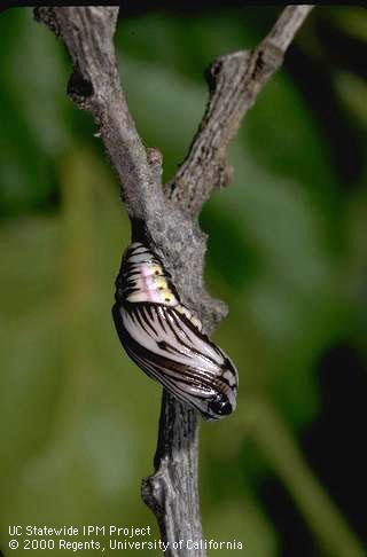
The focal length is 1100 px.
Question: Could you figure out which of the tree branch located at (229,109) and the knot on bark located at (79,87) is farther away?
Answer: tree branch

